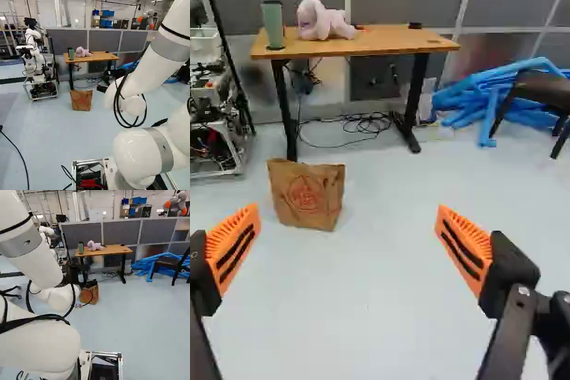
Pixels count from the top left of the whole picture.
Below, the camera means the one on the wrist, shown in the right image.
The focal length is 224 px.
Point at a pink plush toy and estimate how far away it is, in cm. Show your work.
Position in the image: (323, 20)
Edges: (296, 17), (345, 17)
Apparent size = 345 - 296 = 49 px
Physical size ≈ 25.4 cm
Distance from the camera = focal length × physical size / apparent size = 224 × 25.4 / 49 = 116.1 cm
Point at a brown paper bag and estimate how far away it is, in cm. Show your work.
Position in the image: (306, 194)
Edges: (271, 192), (343, 198)
Apparent size = √((343 - 271)² + (198 - 192)²) = 72 px
Physical size ≈ 34.6 cm
Distance from the camera = focal length × physical size / apparent size = 224 × 34.6 / 72 = 107.6 cm
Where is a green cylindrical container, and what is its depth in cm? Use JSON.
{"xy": [272, 22], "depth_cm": 102.8}
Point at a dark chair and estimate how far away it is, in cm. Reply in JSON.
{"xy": [550, 92], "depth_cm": 139.6}
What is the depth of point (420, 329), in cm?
82.1
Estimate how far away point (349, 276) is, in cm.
96.4
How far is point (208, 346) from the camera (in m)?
0.085
